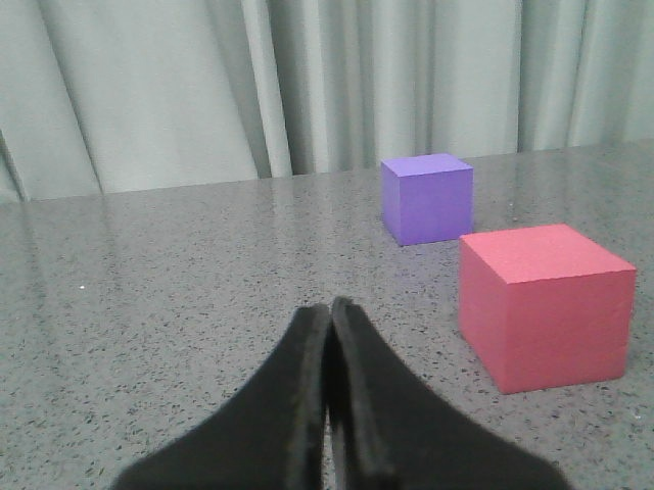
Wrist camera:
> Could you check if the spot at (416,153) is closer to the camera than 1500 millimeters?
Yep.
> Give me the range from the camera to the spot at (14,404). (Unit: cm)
25.9 centimeters.
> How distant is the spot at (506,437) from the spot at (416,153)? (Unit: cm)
50.9 centimeters.
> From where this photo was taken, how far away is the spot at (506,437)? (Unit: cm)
22.2 centimeters.
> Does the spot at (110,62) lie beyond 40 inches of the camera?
Nope.
